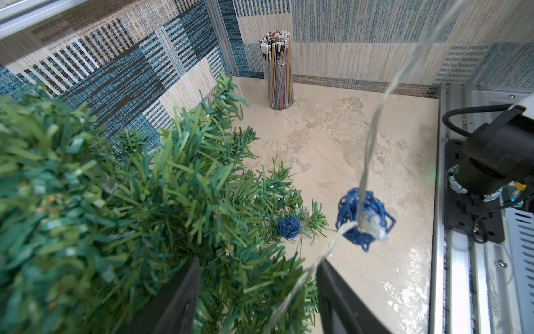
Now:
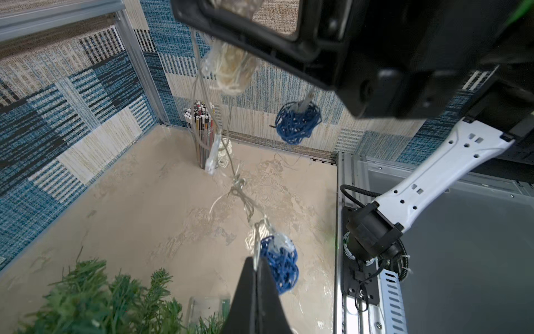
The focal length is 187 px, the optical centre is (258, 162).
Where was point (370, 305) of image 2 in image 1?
[489, 242]
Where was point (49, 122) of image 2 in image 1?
[152, 66]
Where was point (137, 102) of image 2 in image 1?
[212, 52]
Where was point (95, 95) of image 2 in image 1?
[182, 44]
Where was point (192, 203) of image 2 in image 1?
[266, 137]
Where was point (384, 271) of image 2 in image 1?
[512, 211]
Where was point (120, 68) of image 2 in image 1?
[199, 18]
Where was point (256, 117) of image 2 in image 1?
[332, 52]
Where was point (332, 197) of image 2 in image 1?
[431, 132]
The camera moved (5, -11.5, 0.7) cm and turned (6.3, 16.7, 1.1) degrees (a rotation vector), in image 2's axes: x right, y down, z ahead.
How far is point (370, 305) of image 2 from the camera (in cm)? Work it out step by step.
In image 1: (489, 242)
Lens distortion: small, but non-square pixels can throw off triangulation
Depth by eye: about 37.4 cm
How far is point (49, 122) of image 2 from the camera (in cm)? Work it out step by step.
In image 1: (152, 66)
Lens distortion: small, but non-square pixels can throw off triangulation
Depth by eye: about 47.9 cm
